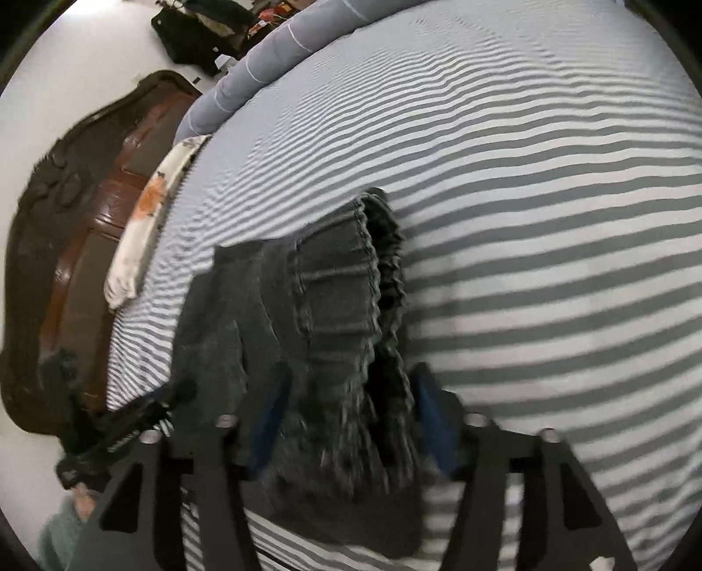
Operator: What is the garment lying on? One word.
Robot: Bed
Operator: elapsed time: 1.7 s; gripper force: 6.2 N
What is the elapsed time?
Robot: The elapsed time is 1.7 s.
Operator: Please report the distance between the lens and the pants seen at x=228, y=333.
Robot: 195 millimeters.
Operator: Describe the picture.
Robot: A dark grey garment lies bunched up on a grey-and-white striped bed, with black gripper jaws in front of it and a carved wooden headboard at the left.
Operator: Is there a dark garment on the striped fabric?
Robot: Yes, a dark grey garment is lying on it.
